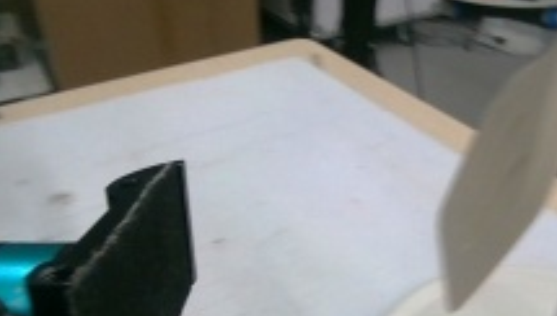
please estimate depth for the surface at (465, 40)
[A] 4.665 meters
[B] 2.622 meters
B
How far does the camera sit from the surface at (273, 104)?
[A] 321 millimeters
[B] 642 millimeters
B
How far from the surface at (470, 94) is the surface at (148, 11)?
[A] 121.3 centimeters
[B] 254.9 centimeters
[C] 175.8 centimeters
A
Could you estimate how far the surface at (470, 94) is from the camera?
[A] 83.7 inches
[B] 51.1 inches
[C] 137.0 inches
A
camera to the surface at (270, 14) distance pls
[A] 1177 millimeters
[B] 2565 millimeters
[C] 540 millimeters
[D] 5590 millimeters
B
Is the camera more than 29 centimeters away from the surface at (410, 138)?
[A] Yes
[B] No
A
